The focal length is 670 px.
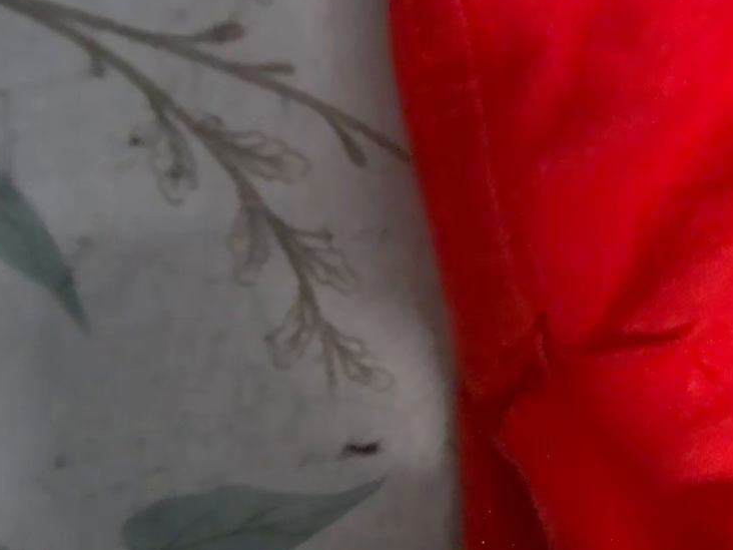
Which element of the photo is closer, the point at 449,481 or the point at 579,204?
the point at 579,204

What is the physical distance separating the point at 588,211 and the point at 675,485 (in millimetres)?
43

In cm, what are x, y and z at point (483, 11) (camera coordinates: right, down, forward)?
(1.3, -2.6, 7.1)

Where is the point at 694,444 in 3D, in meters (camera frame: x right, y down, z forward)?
(0.048, 0.023, 0.090)

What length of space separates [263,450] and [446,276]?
0.111 feet

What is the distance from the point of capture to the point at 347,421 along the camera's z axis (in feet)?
0.307

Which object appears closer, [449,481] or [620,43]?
[620,43]

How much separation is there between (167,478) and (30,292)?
2.6 centimetres

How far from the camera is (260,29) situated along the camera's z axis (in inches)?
3.23

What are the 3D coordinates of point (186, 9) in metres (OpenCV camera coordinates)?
(-0.018, -0.027, 0.081)

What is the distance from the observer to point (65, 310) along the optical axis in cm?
8.6

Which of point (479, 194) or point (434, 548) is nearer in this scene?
point (479, 194)

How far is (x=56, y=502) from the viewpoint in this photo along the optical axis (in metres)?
0.091

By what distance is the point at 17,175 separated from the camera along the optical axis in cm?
8.2

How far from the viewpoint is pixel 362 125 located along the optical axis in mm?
85

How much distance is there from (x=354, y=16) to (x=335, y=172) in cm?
1.7

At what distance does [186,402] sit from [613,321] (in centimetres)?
5.4

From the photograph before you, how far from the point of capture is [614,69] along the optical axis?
74 mm

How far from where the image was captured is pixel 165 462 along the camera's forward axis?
9.1 cm

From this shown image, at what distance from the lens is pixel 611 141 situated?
0.075 meters

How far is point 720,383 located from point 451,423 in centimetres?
4.0
